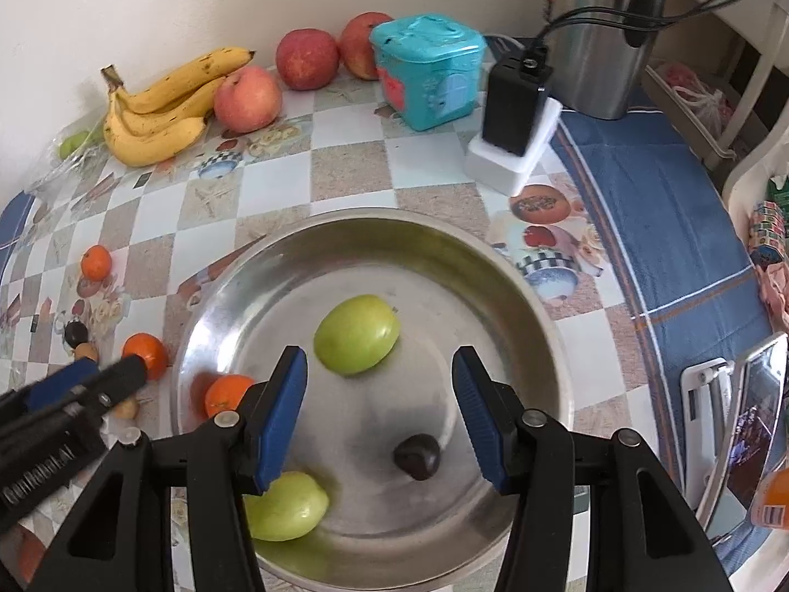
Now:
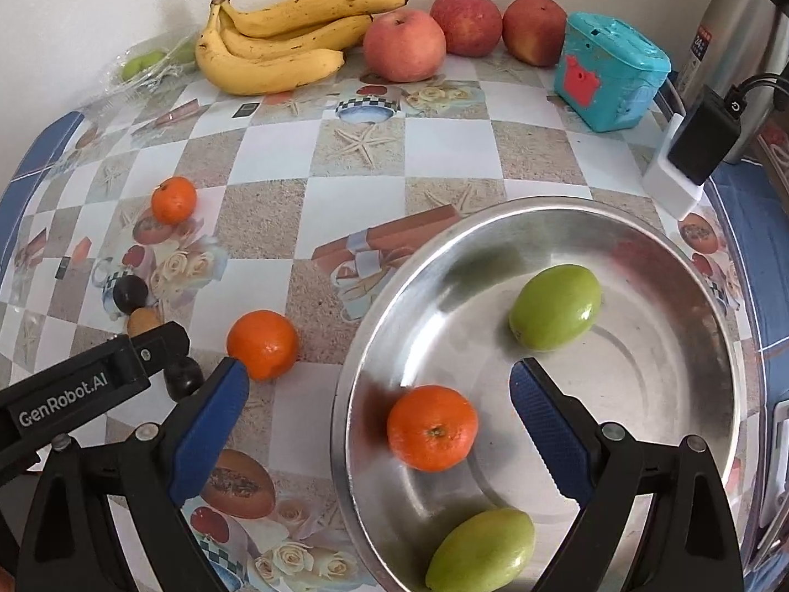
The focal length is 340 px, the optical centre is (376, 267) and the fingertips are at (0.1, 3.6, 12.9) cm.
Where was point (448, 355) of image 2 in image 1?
[257, 350]
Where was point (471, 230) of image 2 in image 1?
[253, 257]
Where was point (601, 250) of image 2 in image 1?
[385, 248]
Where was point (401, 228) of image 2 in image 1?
[229, 260]
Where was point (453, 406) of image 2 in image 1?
[237, 387]
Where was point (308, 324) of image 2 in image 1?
[175, 340]
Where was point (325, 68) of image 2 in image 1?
[190, 135]
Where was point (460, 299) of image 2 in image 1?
[264, 307]
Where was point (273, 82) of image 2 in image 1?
[156, 154]
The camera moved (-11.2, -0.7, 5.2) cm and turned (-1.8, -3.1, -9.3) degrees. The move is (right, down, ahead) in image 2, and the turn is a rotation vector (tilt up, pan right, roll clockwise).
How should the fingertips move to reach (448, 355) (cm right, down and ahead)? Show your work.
In image 1: (257, 350)
Lens distortion: too large to triangulate
Estimated depth: about 16.4 cm
Right of the camera: about 3.6 cm
Down from the camera: about 4.4 cm
From the fingertips = (right, down, depth) - fingertips = (3.6, 4.4, 16.4) - (0.1, 3.6, 12.9) = (3.5, 0.8, 3.5) cm
Would closing now pinch that exact spot? no
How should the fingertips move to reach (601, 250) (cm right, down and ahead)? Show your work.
In image 1: (385, 248)
Lens distortion: too large to triangulate
Estimated depth: about 16.6 cm
Right of the camera: about 13.1 cm
Down from the camera: about -1.0 cm
From the fingertips = (right, down, depth) - fingertips = (13.1, -1.0, 16.6) - (0.1, 3.6, 12.9) = (13.0, -4.6, 3.7) cm
Would closing now pinch that exact spot? no
